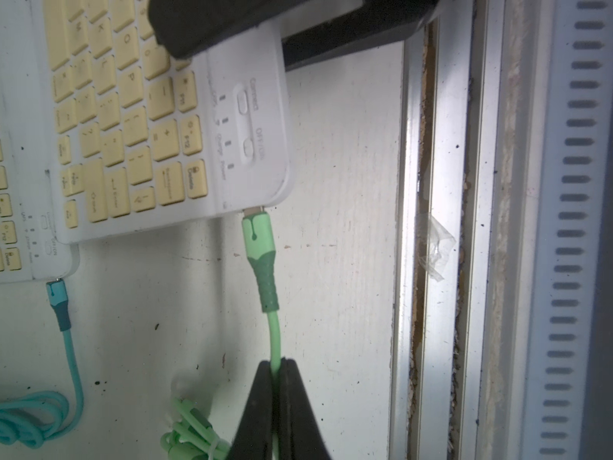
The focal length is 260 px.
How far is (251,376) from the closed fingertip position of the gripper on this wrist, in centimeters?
10.0

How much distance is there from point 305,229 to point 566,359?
0.20 metres

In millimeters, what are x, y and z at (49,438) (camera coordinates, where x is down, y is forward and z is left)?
(138, 165, 181)

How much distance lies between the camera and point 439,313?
0.618 ft

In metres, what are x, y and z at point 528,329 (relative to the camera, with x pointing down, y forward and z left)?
(0.063, 0.193, -0.149)

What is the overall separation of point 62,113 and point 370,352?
239mm

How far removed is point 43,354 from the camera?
0.539 ft

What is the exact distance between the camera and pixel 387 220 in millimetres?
179

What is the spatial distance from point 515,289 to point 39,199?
1.060 feet

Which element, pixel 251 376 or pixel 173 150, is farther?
pixel 251 376

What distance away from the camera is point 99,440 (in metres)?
0.17

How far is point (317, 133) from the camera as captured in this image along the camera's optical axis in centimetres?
16.8

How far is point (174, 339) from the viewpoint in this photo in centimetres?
17.2

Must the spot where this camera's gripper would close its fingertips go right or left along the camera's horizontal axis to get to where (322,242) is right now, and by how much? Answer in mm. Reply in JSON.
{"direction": "right", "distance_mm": 20}

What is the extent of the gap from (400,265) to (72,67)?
0.734 feet

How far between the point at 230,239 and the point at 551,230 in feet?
0.69

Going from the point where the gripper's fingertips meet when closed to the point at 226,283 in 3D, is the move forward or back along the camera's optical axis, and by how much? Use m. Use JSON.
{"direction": "forward", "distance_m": 0.076}

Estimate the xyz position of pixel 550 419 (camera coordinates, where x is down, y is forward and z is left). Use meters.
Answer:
(0.123, 0.200, -0.167)

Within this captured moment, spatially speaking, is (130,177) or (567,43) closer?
(130,177)

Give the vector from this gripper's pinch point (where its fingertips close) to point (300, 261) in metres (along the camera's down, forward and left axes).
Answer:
(-0.029, 0.079, -0.005)

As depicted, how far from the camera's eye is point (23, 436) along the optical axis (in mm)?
157

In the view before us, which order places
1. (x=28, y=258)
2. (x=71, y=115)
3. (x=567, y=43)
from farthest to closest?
1. (x=567, y=43)
2. (x=28, y=258)
3. (x=71, y=115)

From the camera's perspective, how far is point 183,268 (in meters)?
0.17

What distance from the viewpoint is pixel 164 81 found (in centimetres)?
10.1

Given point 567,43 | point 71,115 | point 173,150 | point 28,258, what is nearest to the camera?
point 173,150

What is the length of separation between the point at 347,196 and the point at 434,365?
0.13m

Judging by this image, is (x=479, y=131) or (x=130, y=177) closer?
(x=130, y=177)
